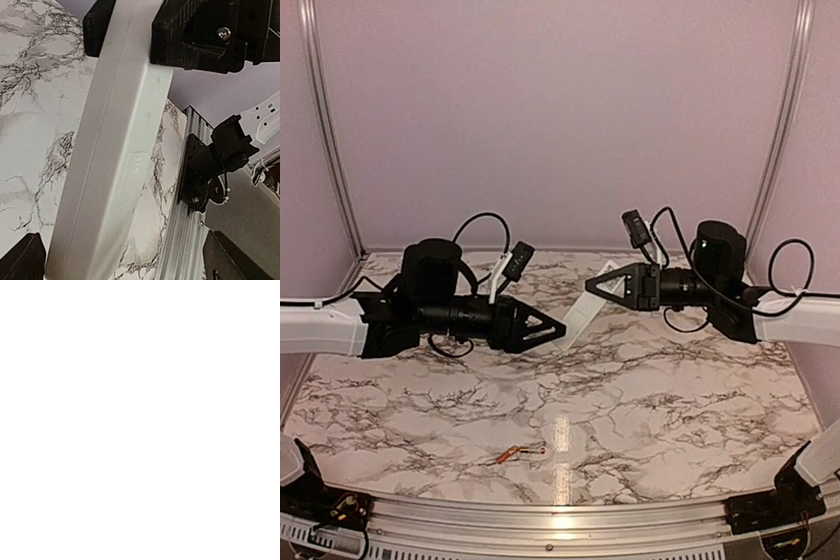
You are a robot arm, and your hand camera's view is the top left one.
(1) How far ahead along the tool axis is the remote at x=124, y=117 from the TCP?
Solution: 0.6in
